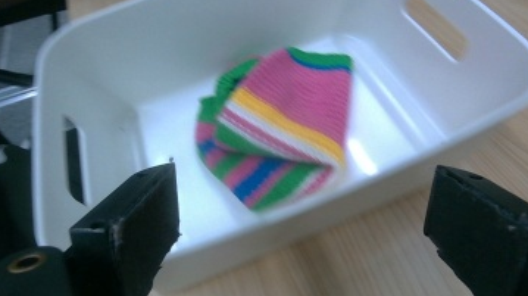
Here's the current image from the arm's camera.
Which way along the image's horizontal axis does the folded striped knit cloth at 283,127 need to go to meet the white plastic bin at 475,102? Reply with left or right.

right

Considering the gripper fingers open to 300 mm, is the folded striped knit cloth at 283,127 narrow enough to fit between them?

yes

